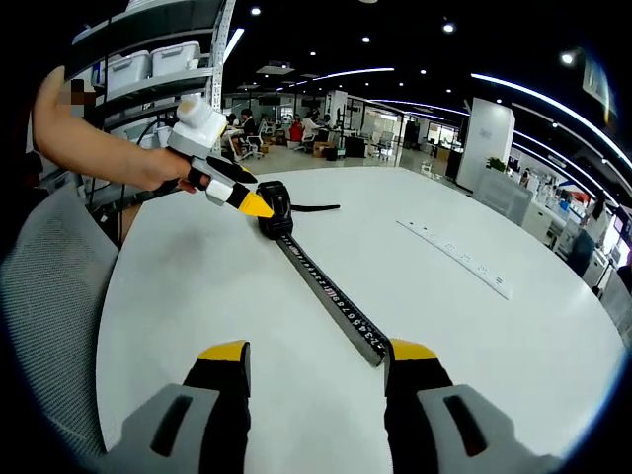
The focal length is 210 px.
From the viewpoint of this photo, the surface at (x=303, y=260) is 0.29 metres away.
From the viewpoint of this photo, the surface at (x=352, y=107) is 4.96 metres away.
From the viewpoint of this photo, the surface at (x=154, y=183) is 0.21 metres away.
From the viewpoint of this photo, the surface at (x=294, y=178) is 0.64 metres away.
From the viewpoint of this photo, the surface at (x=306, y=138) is 4.80 metres away.
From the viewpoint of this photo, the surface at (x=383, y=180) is 0.72 metres away.
